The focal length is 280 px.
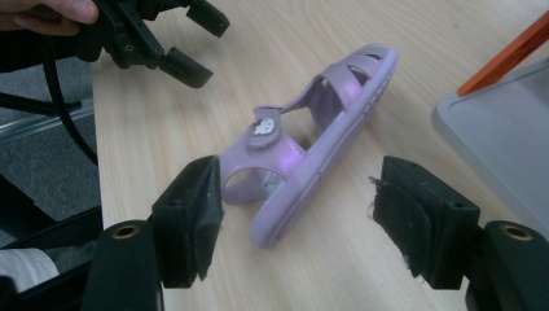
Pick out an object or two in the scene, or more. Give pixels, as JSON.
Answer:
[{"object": "sandal", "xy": [311, 139]}]

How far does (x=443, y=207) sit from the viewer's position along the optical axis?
69 millimetres

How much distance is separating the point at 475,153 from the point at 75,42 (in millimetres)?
362

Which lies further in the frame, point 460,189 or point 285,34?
point 285,34

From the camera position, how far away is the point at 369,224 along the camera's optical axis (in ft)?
0.661

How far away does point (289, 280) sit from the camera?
18.6cm

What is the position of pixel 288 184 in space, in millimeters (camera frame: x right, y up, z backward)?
(8, -16, -161)

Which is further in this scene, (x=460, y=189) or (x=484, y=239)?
(x=460, y=189)

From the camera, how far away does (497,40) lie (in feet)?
0.960

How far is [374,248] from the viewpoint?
19.3 cm

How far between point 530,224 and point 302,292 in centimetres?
16.4

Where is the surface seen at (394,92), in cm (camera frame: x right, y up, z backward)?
(11.4, 6.0, -26.4)

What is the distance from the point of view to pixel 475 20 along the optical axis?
1.026 feet

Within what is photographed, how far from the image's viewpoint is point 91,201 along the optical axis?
95.7 centimetres

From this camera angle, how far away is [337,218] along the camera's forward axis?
0.675ft

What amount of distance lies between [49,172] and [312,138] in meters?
1.160

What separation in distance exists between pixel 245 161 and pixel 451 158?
17.0 cm

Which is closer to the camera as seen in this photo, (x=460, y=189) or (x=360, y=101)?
(x=360, y=101)
